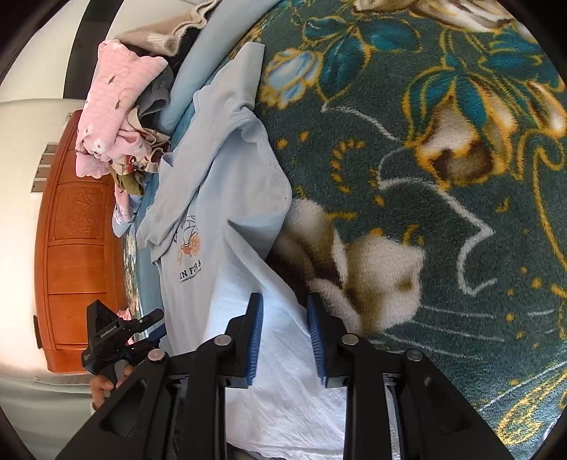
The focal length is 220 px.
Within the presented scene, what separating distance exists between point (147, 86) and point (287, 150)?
37.1 centimetres

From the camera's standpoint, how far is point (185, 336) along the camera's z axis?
25.5 centimetres

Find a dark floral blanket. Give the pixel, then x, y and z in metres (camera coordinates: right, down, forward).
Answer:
(442, 176), at (0.071, -0.030, 0.075)

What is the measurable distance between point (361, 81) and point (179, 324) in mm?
338

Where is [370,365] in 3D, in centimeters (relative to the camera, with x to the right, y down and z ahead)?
(3.0, 4.2, 6.2)

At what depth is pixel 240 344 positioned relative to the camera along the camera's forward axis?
0.261 feet

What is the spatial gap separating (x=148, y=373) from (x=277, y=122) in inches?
6.96

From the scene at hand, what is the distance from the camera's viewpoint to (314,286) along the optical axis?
127 millimetres

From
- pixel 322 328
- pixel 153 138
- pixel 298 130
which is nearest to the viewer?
pixel 322 328

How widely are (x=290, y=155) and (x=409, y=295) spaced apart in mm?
114

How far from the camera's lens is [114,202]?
40.72 inches

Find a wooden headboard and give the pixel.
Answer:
[78,255]

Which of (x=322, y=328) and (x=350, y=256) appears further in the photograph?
(x=350, y=256)

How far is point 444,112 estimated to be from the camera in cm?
6.9

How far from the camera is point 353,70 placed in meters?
0.10

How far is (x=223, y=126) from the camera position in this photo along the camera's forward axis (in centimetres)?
15.8

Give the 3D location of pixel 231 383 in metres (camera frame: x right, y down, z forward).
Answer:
(-0.019, 0.051, 0.066)

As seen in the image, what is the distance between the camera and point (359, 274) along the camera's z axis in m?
0.11

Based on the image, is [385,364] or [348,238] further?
[348,238]
